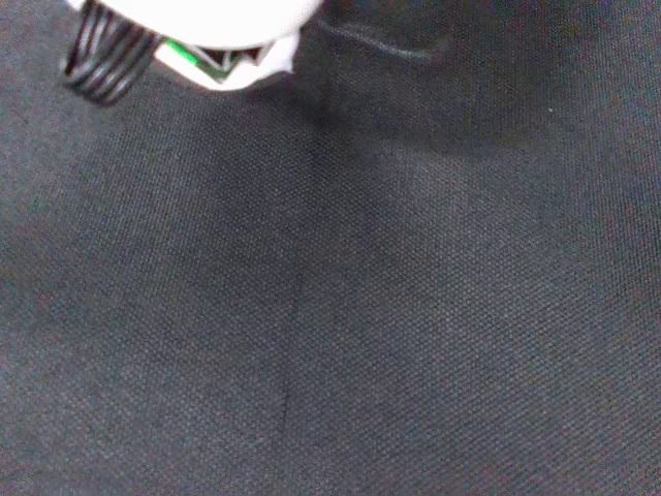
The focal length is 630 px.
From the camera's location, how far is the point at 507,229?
120mm

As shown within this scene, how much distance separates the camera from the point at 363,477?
9.9 centimetres

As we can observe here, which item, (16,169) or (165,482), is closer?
(165,482)

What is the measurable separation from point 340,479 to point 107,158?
0.07 metres

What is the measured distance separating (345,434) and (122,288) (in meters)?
0.05

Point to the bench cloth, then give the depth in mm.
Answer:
(412, 310), 112 mm

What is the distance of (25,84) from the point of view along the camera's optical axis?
128 millimetres

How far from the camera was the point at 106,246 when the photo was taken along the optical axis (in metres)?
0.11

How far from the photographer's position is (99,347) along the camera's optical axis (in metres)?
0.11

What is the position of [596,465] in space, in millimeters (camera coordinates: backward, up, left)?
(-102, -35, -42)

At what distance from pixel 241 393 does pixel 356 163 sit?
0.05 meters

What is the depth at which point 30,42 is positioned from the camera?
133 millimetres

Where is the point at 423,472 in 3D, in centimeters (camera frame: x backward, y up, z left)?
(-10.0, -3.5, -1.4)

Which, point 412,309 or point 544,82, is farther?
point 544,82

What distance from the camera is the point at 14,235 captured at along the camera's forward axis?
0.373 feet

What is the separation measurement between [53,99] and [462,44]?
0.09 meters

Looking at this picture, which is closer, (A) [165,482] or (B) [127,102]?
(A) [165,482]

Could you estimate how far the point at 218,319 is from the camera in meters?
0.11
